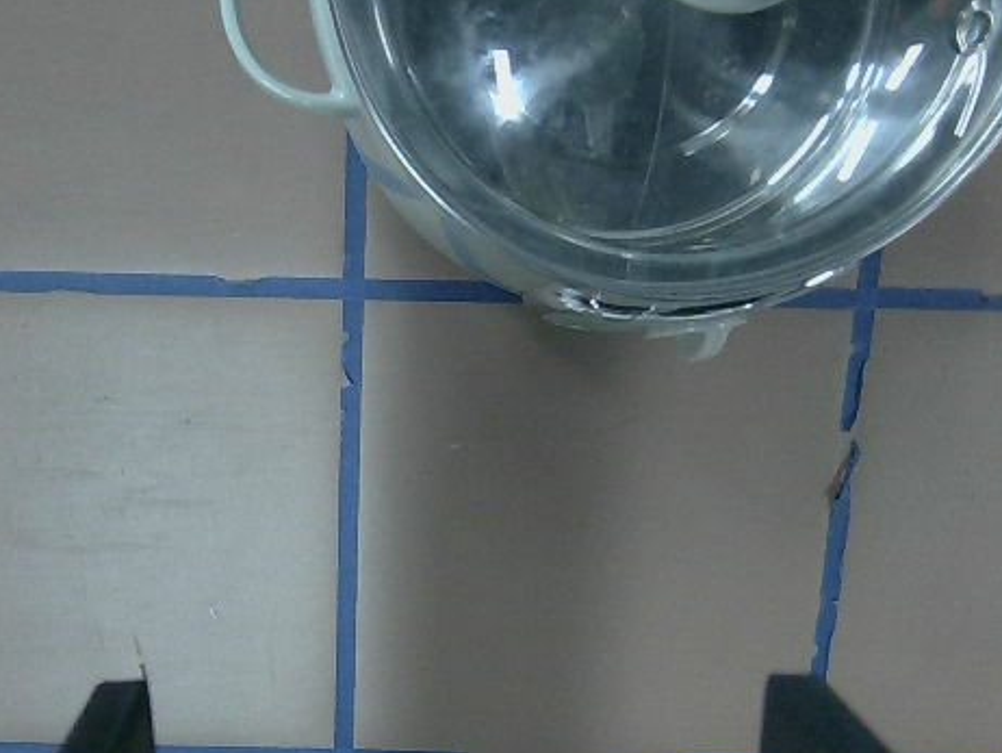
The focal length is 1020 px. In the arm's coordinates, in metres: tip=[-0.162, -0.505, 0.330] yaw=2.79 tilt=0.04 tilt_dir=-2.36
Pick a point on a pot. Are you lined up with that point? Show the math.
Pot: pixel (651, 135)
Going straight down, the gripper lands at: (411, 421)
Error right in the image ≈ 0.095 m
Error up in the image ≈ 0.120 m
Image right, in the arm's axes = (cos(yaw), sin(yaw)) = (cos(2.79), sin(2.79)) = (-0.939, 0.344)
Image up, in the arm's axes = (-sin(yaw), cos(yaw)) = (-0.344, -0.939)
Move = error right × image right + error up × image up = 0.095 × (-0.939, 0.344) + 0.120 × (-0.344, -0.939) = (-0.130, -0.080) m
Target = tip + move = (-0.162, -0.505) + (-0.130, -0.080) = (-0.292, -0.585) m
Length of the move = √((-0.130)² + (-0.080)²) = 0.153 m
Lined up (within 0.02 m)? 0.153 ≥ 0.02, so no
